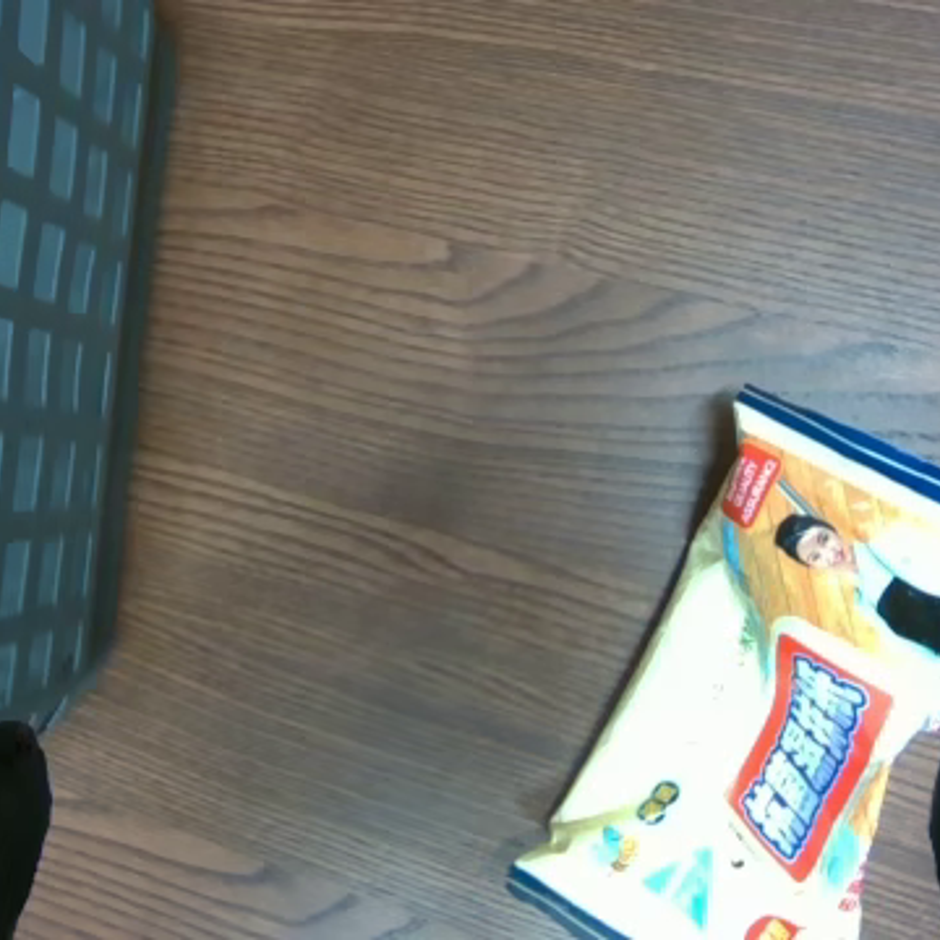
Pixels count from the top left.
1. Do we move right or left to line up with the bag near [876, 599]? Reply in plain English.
The side of the gripper that the bag is on is the right.
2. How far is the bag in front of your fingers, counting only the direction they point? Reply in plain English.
The along-axis distance from the fingertips to the bag works out to 16.4 centimetres.
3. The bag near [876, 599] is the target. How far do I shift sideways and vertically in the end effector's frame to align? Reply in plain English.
The alignment correction needed for the bag near [876, 599] in the gripper's own frame is 13.4 centimetres right and 9.0 centimetres down.
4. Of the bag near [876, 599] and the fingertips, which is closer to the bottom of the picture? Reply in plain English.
The fingertips are nearer the bottom of the picture than the bag near [876, 599].
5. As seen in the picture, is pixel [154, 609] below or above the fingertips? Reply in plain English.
In the picture, pixel [154, 609] is above the fingertips.
